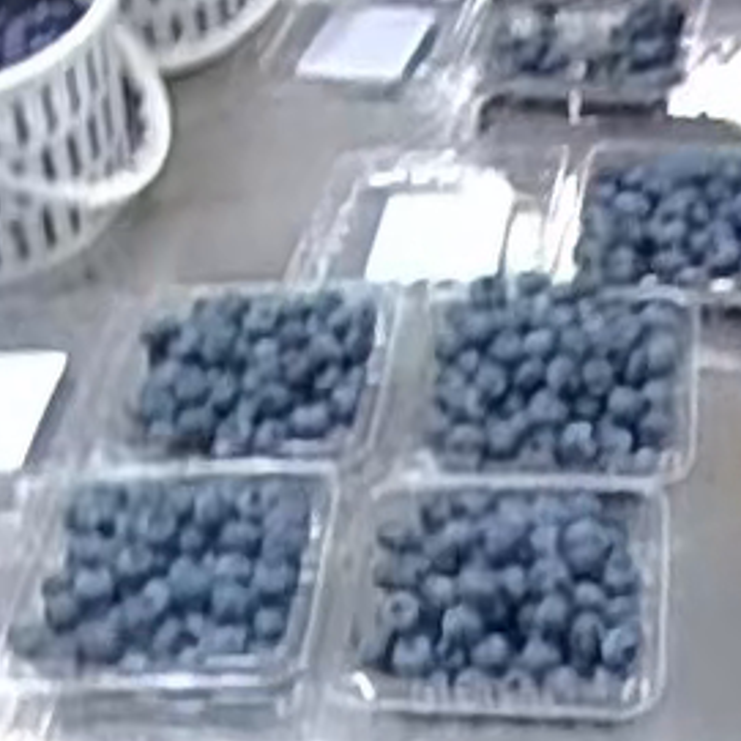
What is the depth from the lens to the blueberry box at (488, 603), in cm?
71.5
